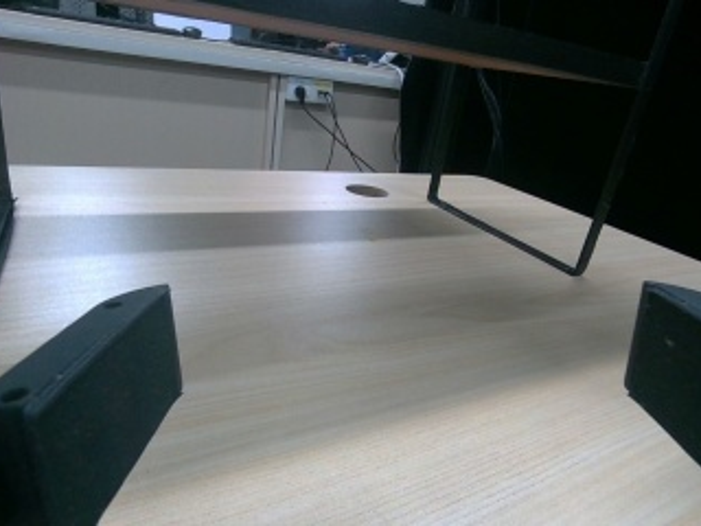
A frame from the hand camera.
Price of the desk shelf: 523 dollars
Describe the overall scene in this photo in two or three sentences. A light wood-grain tabletop fills most of the view, with a dark metal-framed shelf standing over it and two black gripper fingers at the left and right edges. In the background there is a pale panelled wall or partition with a power outlet and some black cables, and a dark area on the right.
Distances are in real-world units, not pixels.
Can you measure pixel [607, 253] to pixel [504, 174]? approximately 977 mm
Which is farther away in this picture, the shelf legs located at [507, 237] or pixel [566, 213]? pixel [566, 213]
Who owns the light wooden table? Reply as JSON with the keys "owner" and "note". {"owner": null, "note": "The photo can't show who owns the table."}
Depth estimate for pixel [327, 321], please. approximately 329 mm
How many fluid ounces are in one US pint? 16 fluid ounces
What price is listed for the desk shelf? 523 dollars
